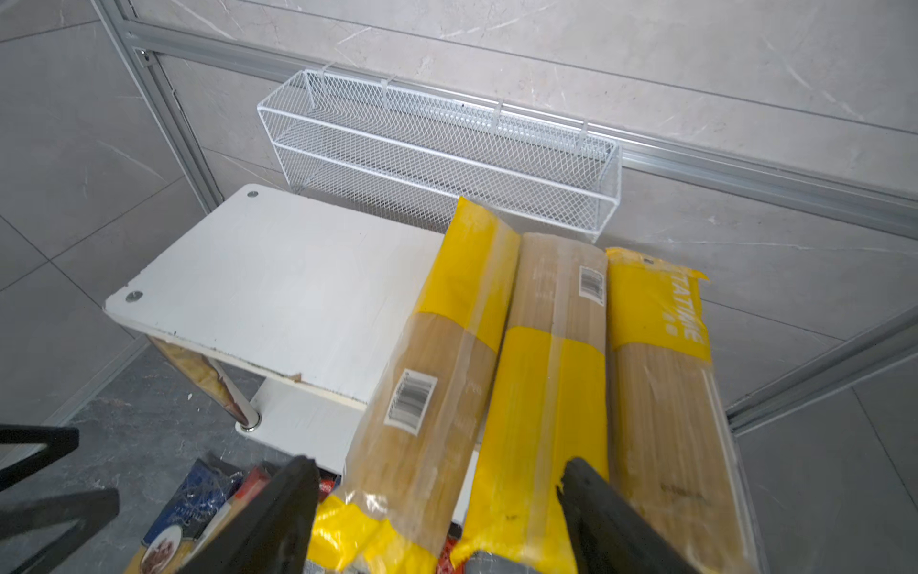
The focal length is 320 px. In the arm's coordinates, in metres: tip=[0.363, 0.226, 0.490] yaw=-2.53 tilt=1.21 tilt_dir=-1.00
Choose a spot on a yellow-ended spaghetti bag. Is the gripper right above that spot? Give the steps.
Yellow-ended spaghetti bag: at (380, 524)
Spot straight below the gripper: (418, 530)
Offset right in the image: about -0.020 m
Offset up in the image: about 0.002 m
Image right, in the arm's axes = (cos(yaw), sin(yaw)) = (cos(-2.53), sin(-2.53)) = (-0.819, -0.574)
Image up, in the arm's axes = (-sin(yaw), cos(yaw)) = (0.574, -0.819)
Move = offset right * image right + offset up * image up = -0.020 * (-0.819, -0.574) + 0.002 * (0.574, -0.819) = (0.018, 0.010) m
New position = tip + move = (0.363, 0.226) + (0.018, 0.010) = (0.381, 0.236) m
Length of the move = sqrt(0.018^2 + 0.010^2) = 0.021 m
Lined up (within 0.02 m)? 0.021 >= 0.02, so no
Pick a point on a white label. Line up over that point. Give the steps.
White label: at (416, 385)
Spot straight below the gripper: (418, 530)
Offset right in the image: about -0.004 m
Offset up in the image: about 0.073 m
Image right, in the arm's axes = (cos(yaw), sin(yaw)) = (cos(-2.53), sin(-2.53)) = (-0.819, -0.574)
Image up, in the arm's axes = (-sin(yaw), cos(yaw)) = (0.574, -0.819)
Move = offset right * image right + offset up * image up = -0.004 * (-0.819, -0.574) + 0.073 * (0.574, -0.819) = (0.045, -0.057) m
New position = tip + move = (0.363, 0.226) + (0.045, -0.057) = (0.408, 0.169) m
Length of the move = sqrt(0.045^2 + (-0.057)^2) = 0.073 m
Lined up before moving (within 0.02 m)? 0.073 >= 0.02, so no
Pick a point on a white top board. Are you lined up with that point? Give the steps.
White top board: at (285, 290)
Spot straight below the gripper: (418, 530)
Offset right in the image: about -0.129 m
Offset up in the image: about 0.177 m
Image right, in the arm's axes = (cos(yaw), sin(yaw)) = (cos(-2.53), sin(-2.53)) = (-0.819, -0.574)
Image up, in the arm's axes = (-sin(yaw), cos(yaw)) = (0.574, -0.819)
Move = offset right * image right + offset up * image up = -0.129 * (-0.819, -0.574) + 0.177 * (0.574, -0.819) = (0.207, -0.071) m
New position = tip + move = (0.363, 0.226) + (0.207, -0.071) = (0.570, 0.155) m
Length of the move = sqrt(0.207^2 + (-0.071)^2) = 0.219 m
Lined up (within 0.02 m)? 0.219 >= 0.02, so no
